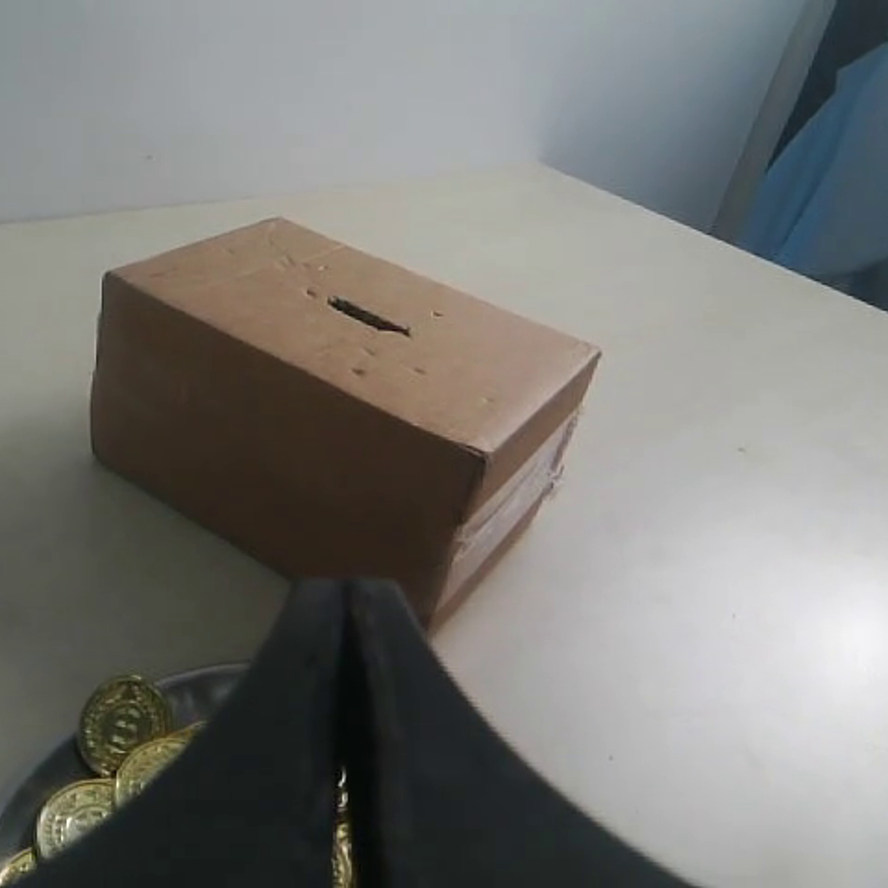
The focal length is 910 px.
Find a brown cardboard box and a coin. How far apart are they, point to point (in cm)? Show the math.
Brown cardboard box: at (345, 415), depth ≈ 35.8 cm
Coin: at (128, 713), depth ≈ 31.6 cm
Gap across the image ≈ 12.7 cm
Depth gap = 35.8 - 31.6 = 4.2 cm
Total distance = sqrt(gap across the image^2 + depth gap^2) = sqrt(12.7^2 + 4.2^2) = 13.4 cm
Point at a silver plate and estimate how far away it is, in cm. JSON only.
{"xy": [197, 692], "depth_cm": 33.5}
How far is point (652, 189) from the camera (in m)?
1.324
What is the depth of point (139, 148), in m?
0.730
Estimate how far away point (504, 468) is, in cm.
36.1
